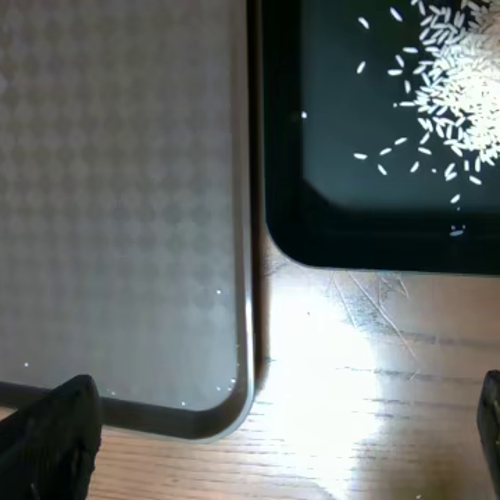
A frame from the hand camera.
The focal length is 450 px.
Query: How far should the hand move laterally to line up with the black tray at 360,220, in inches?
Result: 1.6 inches to the right.
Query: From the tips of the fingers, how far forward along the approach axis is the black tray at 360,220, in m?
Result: 0.152 metres.
